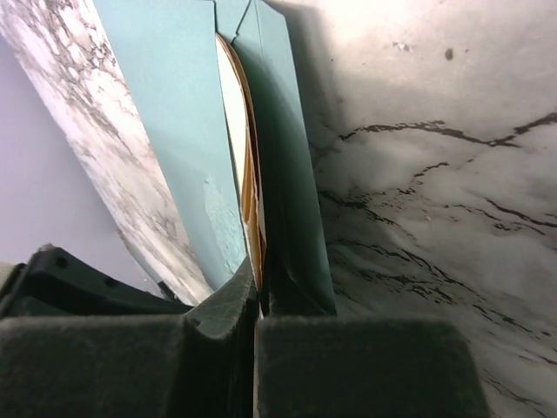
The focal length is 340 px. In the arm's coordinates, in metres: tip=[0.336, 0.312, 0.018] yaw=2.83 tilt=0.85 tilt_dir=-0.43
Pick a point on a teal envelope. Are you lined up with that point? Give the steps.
Teal envelope: pixel (161, 39)
Spot straight below the gripper: (273, 252)
Offset right in the image ≈ -0.054 m
Offset up in the image ≈ 0.077 m
Image right, in the arm's axes = (cos(yaw), sin(yaw)) = (cos(2.83), sin(2.83)) = (-0.952, 0.307)
Image up, in the arm's axes = (-sin(yaw), cos(yaw)) = (-0.307, -0.952)
Move = offset right · image right + offset up · image up = -0.054 · (-0.952, 0.307) + 0.077 · (-0.307, -0.952) = (0.028, -0.090) m
Goal = tip + move = (0.336, 0.312) + (0.028, -0.090) = (0.364, 0.222) m
Distance to move = √(0.028² + (-0.090)²) = 0.094 m
Lined up (within 0.02 m)? 0.094 ≥ 0.02, so no
